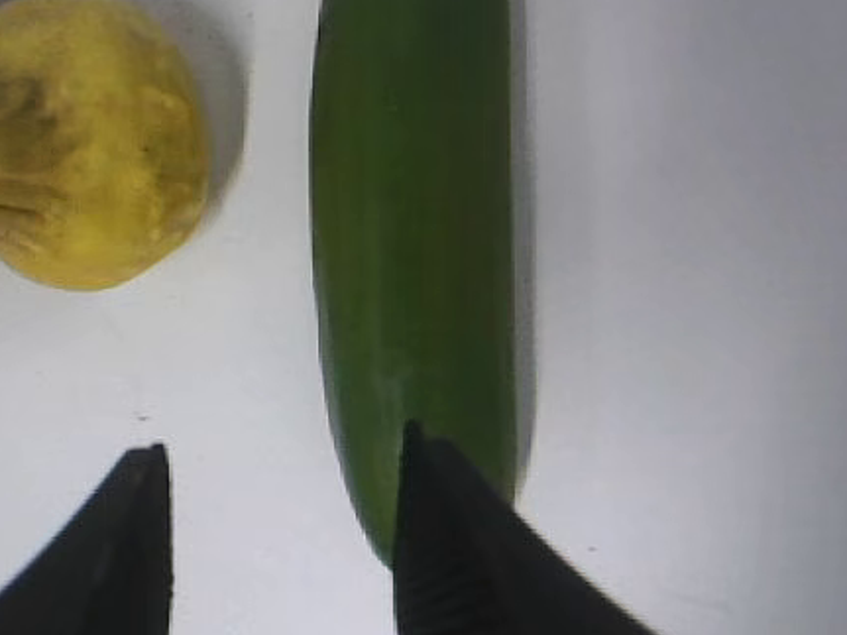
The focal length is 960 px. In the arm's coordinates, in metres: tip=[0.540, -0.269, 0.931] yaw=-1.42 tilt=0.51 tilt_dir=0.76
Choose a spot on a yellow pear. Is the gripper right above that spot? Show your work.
Yellow pear: pixel (57, 152)
Spot straight below the gripper: (408, 412)
Error right in the image ≈ -0.075 m
Error up in the image ≈ 0.058 m
Image right, in the arm's axes = (cos(yaw), sin(yaw)) = (cos(-1.42), sin(-1.42)) = (0.150, -0.989)
Image up, in the arm's axes = (-sin(yaw), cos(yaw)) = (0.989, 0.150)
Move = error right × image right + error up × image up = -0.075 × (0.150, -0.989) + 0.058 × (0.989, 0.150) = (0.046, 0.083) m
Goal = tip + move = (0.540, -0.269) + (0.046, 0.083) = (0.586, -0.186) m
Length of the move = √(0.046² + 0.083²) = 0.095 m
Lined up (within 0.02 m)? 0.095 ≥ 0.02, so no
